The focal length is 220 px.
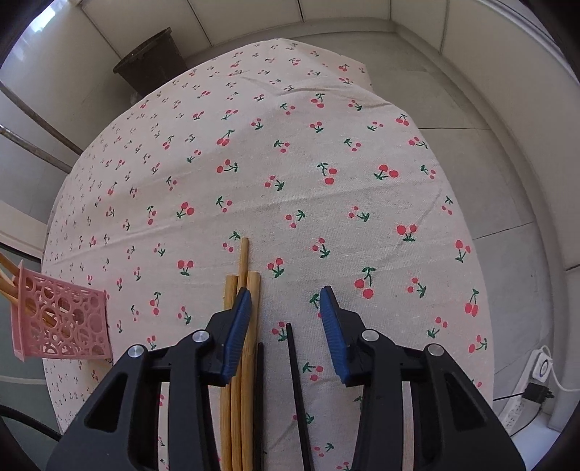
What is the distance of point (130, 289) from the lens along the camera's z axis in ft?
0.51

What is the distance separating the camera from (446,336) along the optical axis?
0.324ft

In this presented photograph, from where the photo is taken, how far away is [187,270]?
5.79 inches

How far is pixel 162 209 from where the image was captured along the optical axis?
0.17 m

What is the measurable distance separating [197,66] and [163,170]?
209mm

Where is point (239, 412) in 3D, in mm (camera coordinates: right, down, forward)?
(-30, 110, 109)

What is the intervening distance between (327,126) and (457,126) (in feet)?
1.79

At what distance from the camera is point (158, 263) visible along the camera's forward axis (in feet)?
0.51

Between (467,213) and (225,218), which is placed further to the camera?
(467,213)

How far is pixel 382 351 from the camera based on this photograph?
0.211 feet

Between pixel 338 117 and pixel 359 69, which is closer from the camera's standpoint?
pixel 338 117

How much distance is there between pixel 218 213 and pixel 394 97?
24.04 inches

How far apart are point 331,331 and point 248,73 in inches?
10.32

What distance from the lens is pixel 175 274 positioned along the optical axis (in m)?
0.15

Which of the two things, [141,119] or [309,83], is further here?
[141,119]

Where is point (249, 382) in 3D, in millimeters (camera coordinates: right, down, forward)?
(-22, 86, 113)

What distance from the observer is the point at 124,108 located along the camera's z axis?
2.046ft

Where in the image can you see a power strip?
(512, 416)
